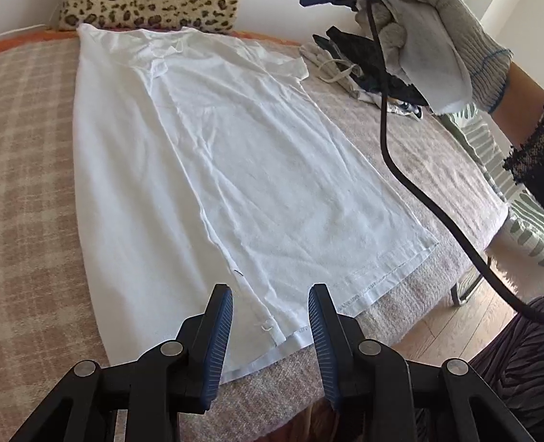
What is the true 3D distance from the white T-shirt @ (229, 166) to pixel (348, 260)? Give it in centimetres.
Approximately 13.4 cm.

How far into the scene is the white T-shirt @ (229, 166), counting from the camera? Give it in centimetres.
26.4 cm or so.

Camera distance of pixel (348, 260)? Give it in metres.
Roughly 0.244 m from the viewpoint.

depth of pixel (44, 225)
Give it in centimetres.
Close to 16.6 cm.

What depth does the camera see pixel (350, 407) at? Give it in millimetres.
About 64 mm.

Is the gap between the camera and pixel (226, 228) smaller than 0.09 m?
No

